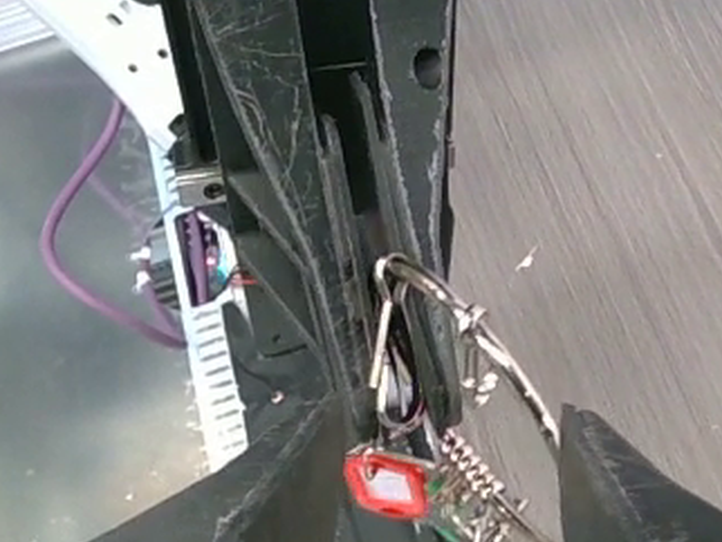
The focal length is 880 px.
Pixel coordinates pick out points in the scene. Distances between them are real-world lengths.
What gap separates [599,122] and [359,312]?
0.489m

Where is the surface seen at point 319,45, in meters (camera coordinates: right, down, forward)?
(-0.009, -0.052, 0.208)

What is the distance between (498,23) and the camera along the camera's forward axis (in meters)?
0.700

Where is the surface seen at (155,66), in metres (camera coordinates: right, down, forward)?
(-0.111, -0.112, 0.503)

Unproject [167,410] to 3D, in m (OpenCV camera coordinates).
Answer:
(-0.128, 0.094, 0.601)

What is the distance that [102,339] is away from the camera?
2.092 feet

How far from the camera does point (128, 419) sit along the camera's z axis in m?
0.604

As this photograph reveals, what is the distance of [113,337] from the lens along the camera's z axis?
2.089 ft

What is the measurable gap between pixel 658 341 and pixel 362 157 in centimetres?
39.9

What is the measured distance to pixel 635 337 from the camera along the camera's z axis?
55.9 cm

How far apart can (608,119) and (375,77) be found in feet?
1.567

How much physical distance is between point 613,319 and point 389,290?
1.330 feet

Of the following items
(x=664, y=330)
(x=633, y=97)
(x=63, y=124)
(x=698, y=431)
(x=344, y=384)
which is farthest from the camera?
(x=63, y=124)

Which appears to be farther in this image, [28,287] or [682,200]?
[28,287]

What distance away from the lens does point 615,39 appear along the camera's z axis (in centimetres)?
67.1

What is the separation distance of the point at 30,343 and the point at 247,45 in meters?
0.510

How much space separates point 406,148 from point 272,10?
0.041m

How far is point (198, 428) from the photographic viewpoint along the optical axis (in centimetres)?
59.1

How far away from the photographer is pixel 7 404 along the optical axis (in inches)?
24.76

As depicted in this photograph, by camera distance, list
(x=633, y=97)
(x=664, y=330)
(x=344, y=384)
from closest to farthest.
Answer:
(x=344, y=384)
(x=664, y=330)
(x=633, y=97)

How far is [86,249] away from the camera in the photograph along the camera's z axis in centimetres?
67.5

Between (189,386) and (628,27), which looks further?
(628,27)

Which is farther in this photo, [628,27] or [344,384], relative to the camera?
[628,27]
